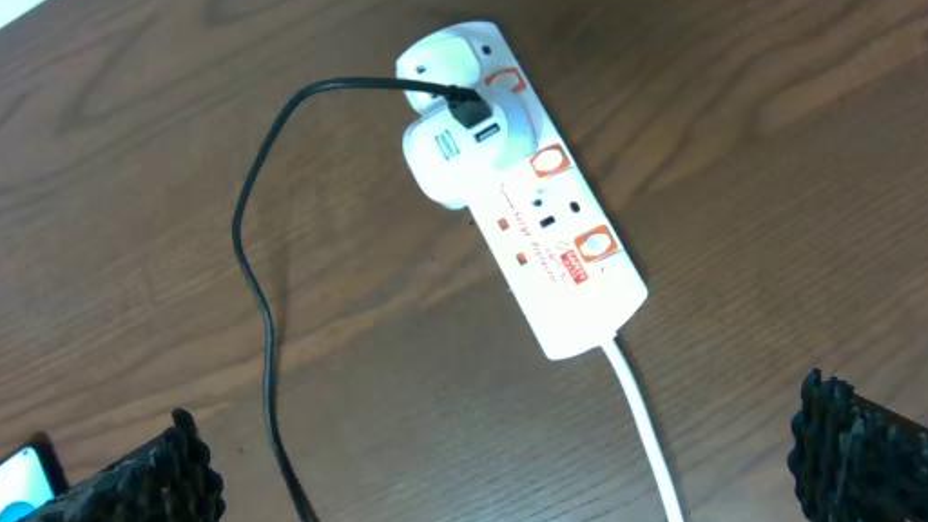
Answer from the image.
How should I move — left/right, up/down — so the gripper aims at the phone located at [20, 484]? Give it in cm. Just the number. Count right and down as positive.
[-31.2, +23.8]
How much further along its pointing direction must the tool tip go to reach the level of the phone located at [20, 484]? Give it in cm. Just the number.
21.4
